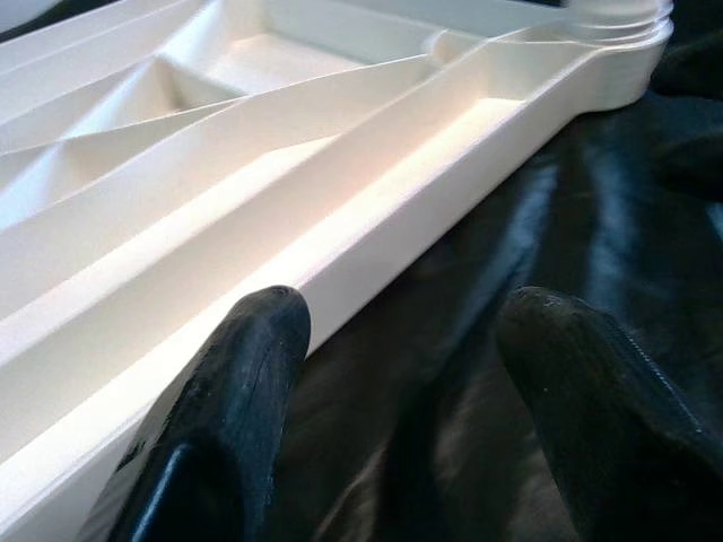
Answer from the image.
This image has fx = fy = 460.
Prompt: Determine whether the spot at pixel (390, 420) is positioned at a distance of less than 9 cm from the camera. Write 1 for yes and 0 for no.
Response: 0

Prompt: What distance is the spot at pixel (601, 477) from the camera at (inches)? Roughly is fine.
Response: 3 in

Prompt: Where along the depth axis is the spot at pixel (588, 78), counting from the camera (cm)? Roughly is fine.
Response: 21 cm

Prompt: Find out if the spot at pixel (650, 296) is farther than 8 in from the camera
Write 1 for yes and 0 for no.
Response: 0

